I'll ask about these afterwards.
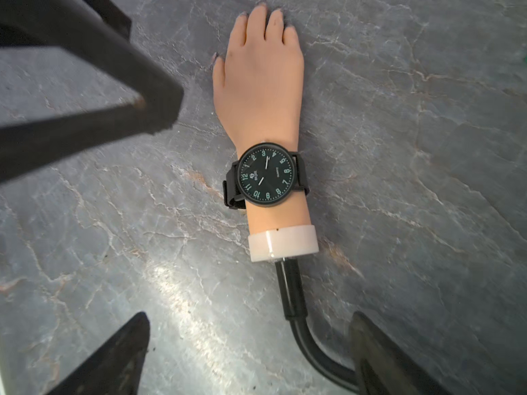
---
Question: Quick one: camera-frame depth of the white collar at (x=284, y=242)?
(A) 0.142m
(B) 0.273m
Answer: (A) 0.142m

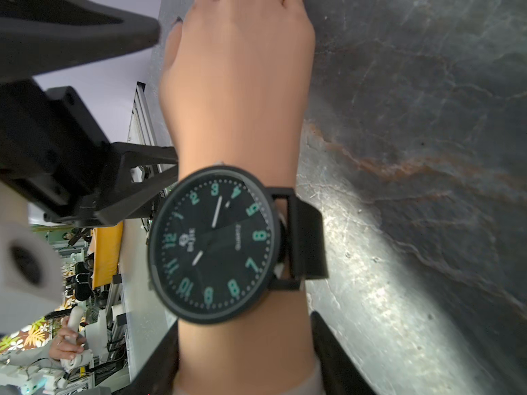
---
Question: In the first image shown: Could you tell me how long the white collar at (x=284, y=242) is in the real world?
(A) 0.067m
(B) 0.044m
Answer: (B) 0.044m

